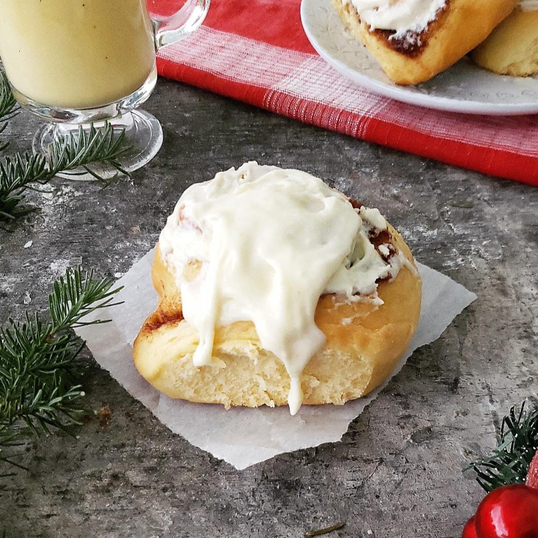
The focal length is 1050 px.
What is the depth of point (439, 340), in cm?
41.3
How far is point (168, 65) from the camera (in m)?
0.581
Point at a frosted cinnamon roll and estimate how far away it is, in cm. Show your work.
Pixel: (275, 294)
Edges: (157, 307), (419, 281)
Span in the image = √((419 − 157)² + (307 − 281)²) = 263 px
Actual span ≈ 9.5 cm
Distance from the camera = focal length × actual span ÷ span in the image = 1050 × 9.5 ÷ 263 = 37.9 cm
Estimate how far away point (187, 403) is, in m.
0.391
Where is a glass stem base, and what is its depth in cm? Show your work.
Pixel: (132, 144)
Edges: (33, 149), (161, 139)
Span in the image = √((161 − 33)² + (149 − 139)²) = 128 px
Actual span ≈ 6.5 cm
Distance from the camera = focal length × actual span ÷ span in the image = 1050 × 6.5 ÷ 128 = 53.3 cm
